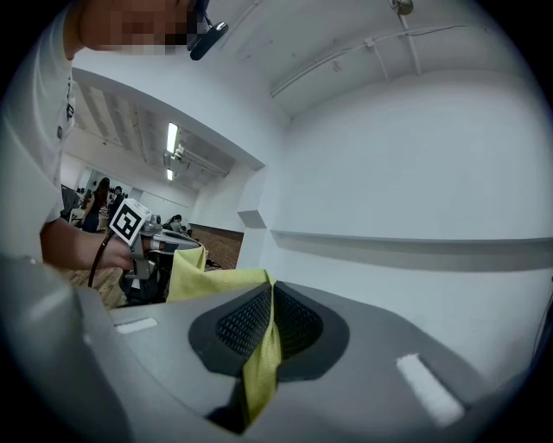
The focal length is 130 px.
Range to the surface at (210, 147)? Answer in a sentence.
In camera coordinates, the surface at (210, 147) has a depth of 9.4 ft.
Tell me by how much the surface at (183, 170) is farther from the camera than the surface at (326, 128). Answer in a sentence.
The extra depth of the surface at (183, 170) over the surface at (326, 128) is 7.9 ft.
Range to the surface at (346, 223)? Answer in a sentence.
The z-distance from the camera to the surface at (346, 223) is 2.4 ft.
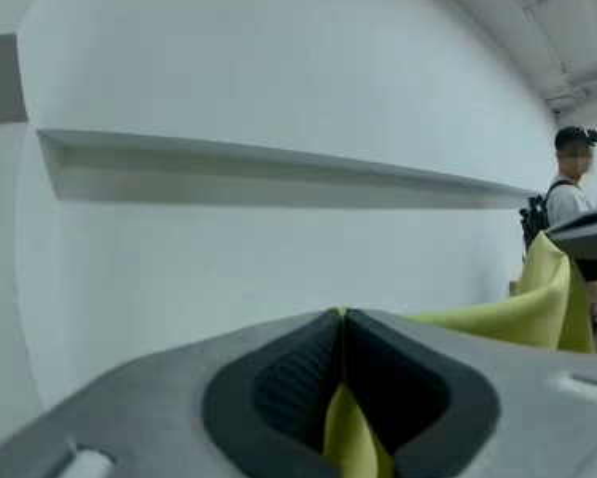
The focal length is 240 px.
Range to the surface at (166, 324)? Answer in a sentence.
In camera coordinates, the surface at (166, 324) has a depth of 2.3 ft.
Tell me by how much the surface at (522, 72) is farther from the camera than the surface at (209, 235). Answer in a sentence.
The extra depth of the surface at (522, 72) over the surface at (209, 235) is 3.0 ft.
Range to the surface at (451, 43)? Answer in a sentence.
The z-distance from the camera to the surface at (451, 43) is 3.3 ft.
